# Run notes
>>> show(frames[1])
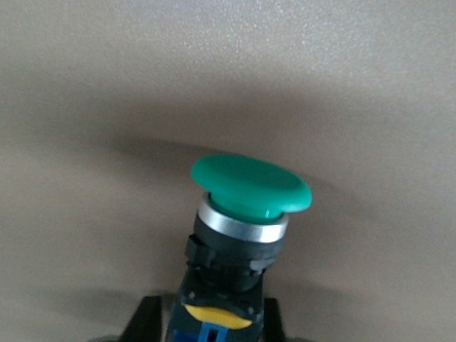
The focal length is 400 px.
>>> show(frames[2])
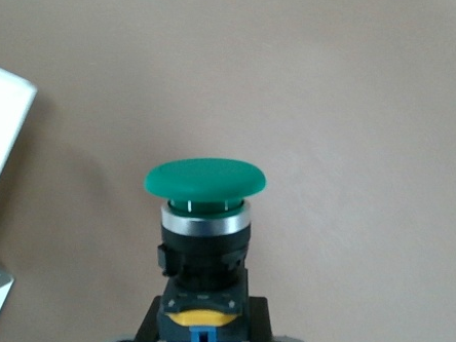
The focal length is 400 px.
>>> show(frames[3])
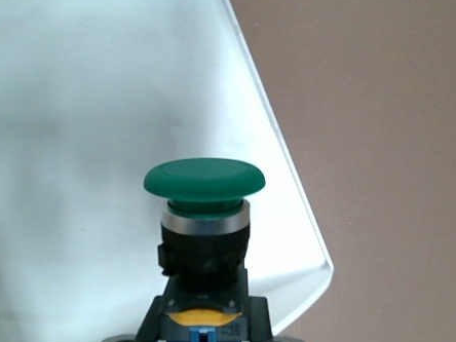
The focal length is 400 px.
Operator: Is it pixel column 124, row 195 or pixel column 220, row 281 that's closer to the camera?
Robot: Pixel column 220, row 281.
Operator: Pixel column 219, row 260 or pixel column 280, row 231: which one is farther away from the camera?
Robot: Pixel column 280, row 231.
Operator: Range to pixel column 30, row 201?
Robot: 0.258 metres.
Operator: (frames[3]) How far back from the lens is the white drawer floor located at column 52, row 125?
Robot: 0.259 metres.
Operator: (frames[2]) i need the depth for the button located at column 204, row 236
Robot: 0.121 metres.
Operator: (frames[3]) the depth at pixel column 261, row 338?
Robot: 0.124 metres.
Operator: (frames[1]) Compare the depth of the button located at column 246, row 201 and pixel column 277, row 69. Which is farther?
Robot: Pixel column 277, row 69.
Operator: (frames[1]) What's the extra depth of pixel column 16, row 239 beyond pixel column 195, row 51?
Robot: 0.021 metres.
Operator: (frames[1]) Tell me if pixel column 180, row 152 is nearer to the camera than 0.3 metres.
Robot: Yes.
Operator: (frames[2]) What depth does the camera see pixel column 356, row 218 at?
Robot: 0.372 metres.
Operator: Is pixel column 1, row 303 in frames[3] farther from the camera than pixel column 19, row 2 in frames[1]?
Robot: Yes.
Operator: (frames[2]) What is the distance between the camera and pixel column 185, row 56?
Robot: 0.377 metres.
